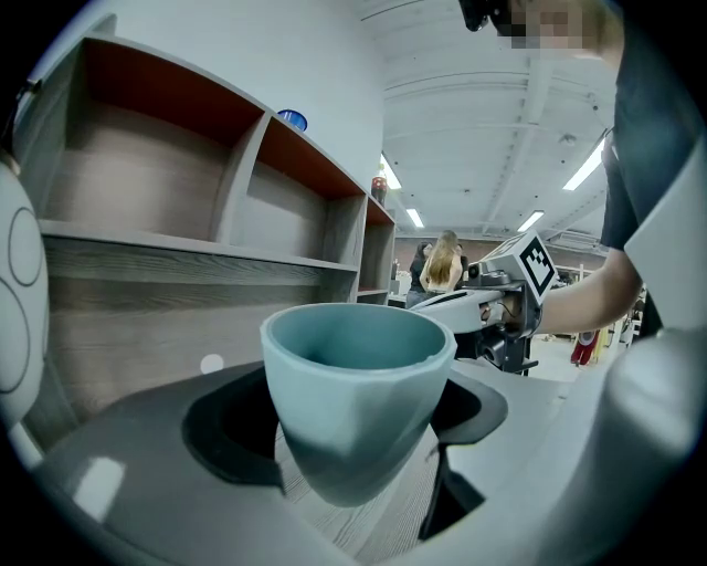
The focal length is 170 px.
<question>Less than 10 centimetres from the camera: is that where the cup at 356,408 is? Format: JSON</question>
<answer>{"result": true}</answer>
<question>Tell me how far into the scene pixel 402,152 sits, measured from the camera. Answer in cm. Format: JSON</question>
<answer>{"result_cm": 210.4}</answer>
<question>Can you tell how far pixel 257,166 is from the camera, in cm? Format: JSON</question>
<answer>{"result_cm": 28.8}</answer>
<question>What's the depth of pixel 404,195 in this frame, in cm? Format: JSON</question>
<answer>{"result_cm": 342.0}</answer>
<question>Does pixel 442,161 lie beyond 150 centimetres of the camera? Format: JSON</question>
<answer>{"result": true}</answer>
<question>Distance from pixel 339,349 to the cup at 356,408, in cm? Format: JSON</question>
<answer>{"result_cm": 6.5}</answer>
